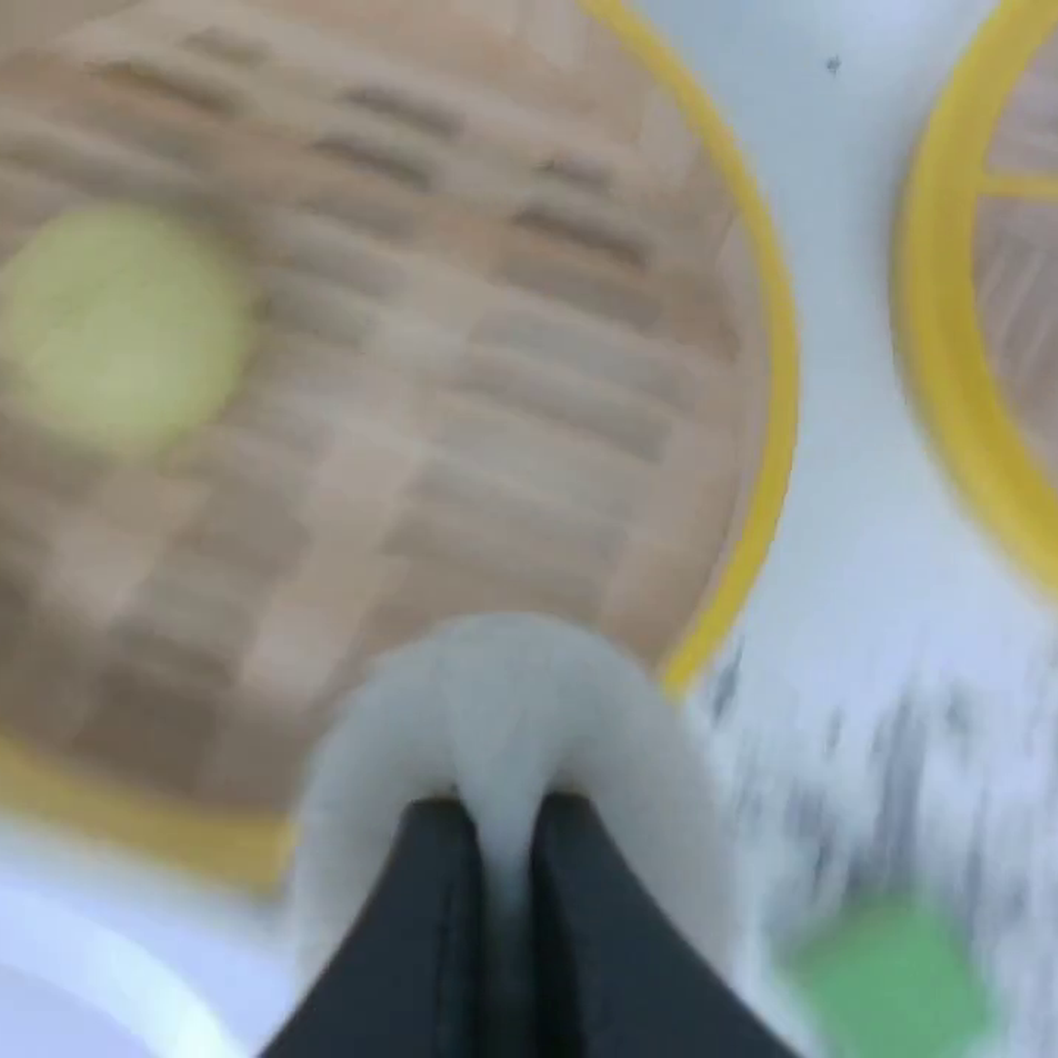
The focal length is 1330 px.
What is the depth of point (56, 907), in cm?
32.9
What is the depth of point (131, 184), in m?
0.334
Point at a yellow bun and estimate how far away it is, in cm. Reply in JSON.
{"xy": [128, 299], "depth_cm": 32.9}
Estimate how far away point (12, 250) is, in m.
0.330
